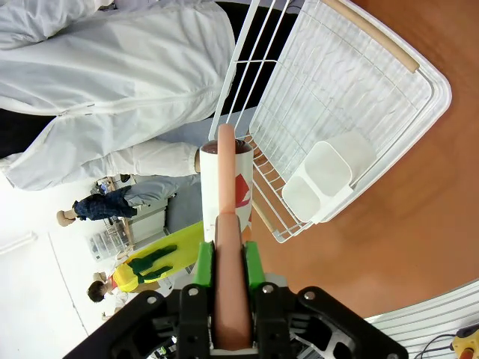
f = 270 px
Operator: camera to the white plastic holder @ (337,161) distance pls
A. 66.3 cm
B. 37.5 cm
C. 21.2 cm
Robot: B
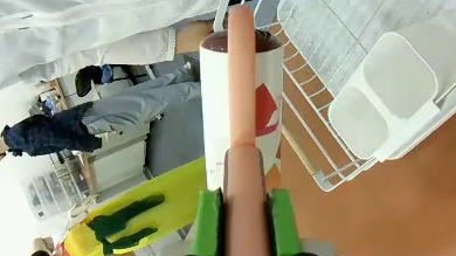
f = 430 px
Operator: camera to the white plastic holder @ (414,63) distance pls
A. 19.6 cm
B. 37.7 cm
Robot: B
